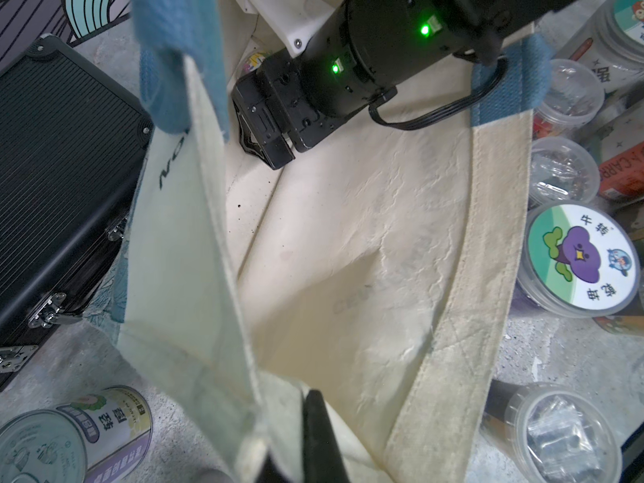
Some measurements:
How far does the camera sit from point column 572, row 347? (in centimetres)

28.4 centimetres

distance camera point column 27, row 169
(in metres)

0.230 metres

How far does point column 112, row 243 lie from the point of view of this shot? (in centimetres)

24.3 centimetres

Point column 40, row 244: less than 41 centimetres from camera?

Yes

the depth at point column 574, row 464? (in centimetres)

20.1 centimetres

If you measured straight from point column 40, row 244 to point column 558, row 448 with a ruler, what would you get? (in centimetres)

43.1 centimetres

